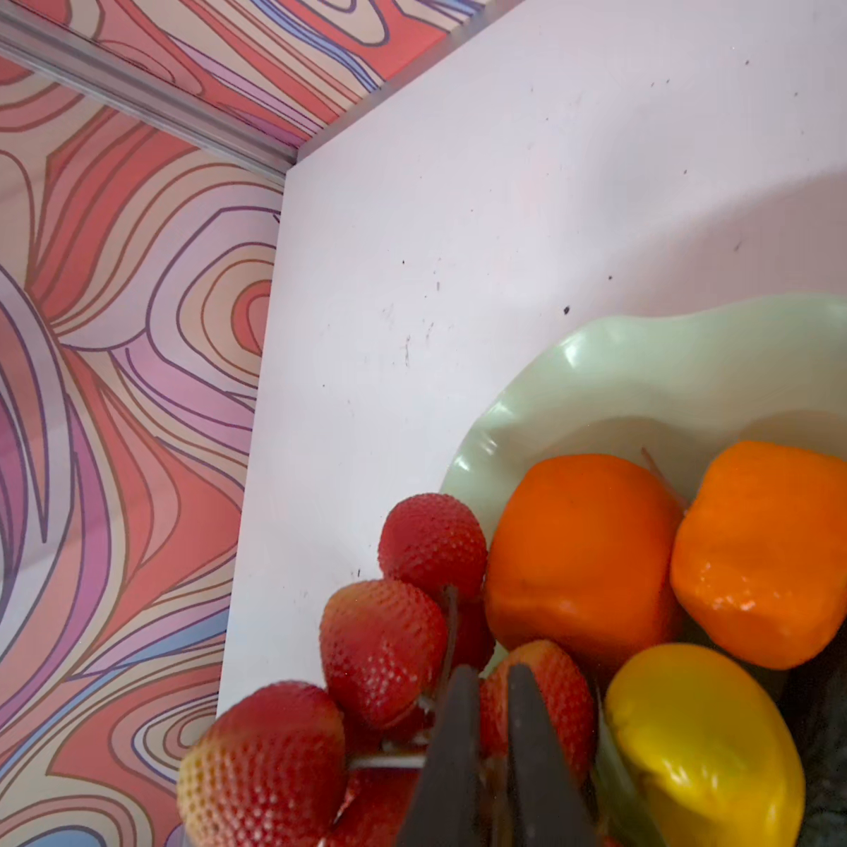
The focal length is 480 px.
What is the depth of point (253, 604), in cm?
51.7
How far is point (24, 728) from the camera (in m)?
0.497
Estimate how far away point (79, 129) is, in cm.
48.9
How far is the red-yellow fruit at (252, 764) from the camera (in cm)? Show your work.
True size: about 3.8 cm
Edges: (181, 764), (345, 764)
Size in the image = 345 - 181 = 164 px
Depth = focal length * true size / size in the image = 480 * 3.8 / 164 = 11.1 cm
